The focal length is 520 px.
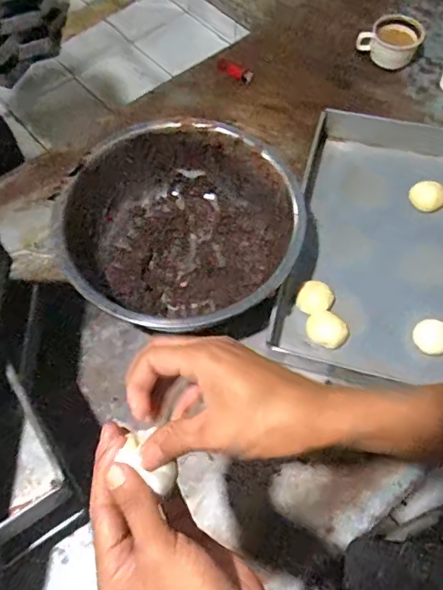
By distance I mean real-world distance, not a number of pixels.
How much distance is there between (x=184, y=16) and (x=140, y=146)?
5.919ft

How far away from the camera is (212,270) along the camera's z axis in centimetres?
83.5

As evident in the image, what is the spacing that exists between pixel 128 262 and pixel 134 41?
190.6cm

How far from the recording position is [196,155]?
0.857 metres

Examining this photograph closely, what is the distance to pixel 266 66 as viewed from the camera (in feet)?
3.309

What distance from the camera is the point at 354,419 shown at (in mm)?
338

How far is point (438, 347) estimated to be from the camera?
2.450ft

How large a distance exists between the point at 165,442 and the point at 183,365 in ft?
0.171

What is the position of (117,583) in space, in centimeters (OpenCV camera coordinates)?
(-6.3, 17.7, 30.9)

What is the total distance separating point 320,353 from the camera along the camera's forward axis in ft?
2.503

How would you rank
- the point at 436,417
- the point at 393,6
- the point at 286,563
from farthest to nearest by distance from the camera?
the point at 393,6
the point at 286,563
the point at 436,417

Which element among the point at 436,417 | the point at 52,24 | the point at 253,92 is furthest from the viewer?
the point at 52,24

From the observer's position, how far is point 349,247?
85.4 cm

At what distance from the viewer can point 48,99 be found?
205.9 cm

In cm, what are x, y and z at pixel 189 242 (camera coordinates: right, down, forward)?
(-5.4, -8.8, 85.8)

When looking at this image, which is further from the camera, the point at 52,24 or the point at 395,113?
the point at 52,24

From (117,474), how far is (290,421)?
0.118 m

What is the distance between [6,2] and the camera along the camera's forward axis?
195.3 centimetres

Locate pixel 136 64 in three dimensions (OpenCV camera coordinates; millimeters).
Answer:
(-355, -957, 2140)

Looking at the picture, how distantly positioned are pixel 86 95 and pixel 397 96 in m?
1.464

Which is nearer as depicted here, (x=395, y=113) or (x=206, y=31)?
(x=395, y=113)

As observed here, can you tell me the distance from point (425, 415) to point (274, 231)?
510mm

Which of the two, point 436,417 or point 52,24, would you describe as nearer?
point 436,417
